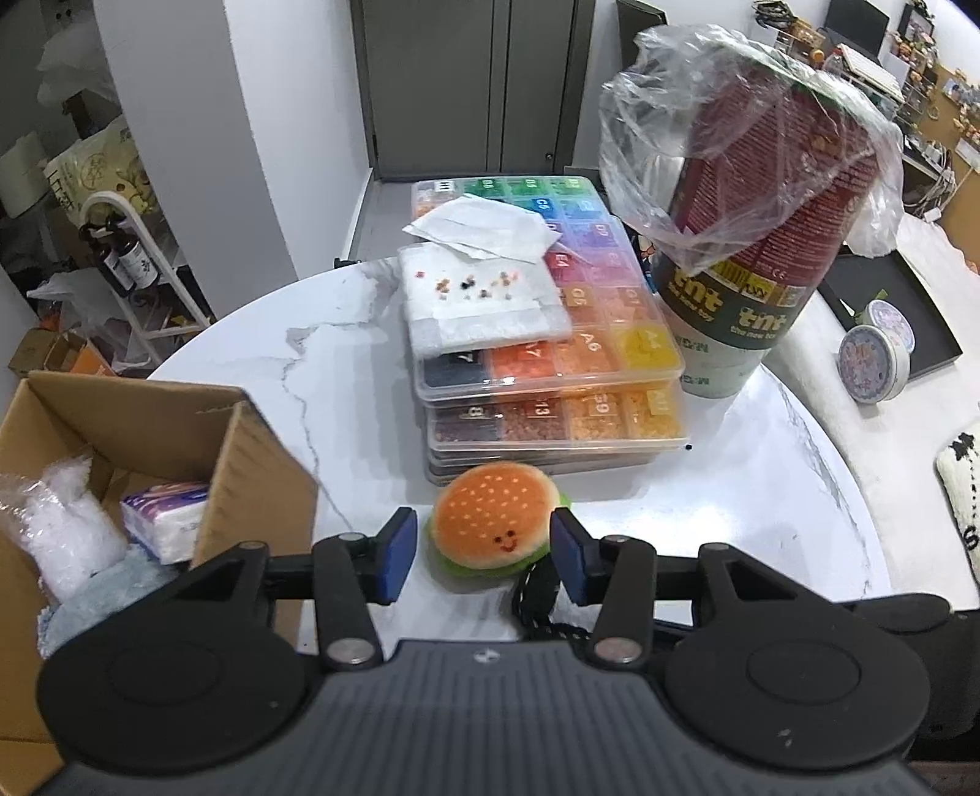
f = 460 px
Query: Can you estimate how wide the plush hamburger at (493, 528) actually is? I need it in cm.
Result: approx. 5.9 cm
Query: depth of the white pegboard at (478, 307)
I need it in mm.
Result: approx. 212 mm
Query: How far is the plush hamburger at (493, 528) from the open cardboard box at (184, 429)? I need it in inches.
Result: approx. 5.6 in
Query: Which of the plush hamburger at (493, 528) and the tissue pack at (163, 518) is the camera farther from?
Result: the plush hamburger
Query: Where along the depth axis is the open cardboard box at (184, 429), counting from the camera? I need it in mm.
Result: approx. 165 mm
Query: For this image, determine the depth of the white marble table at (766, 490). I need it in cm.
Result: approx. 23.7 cm
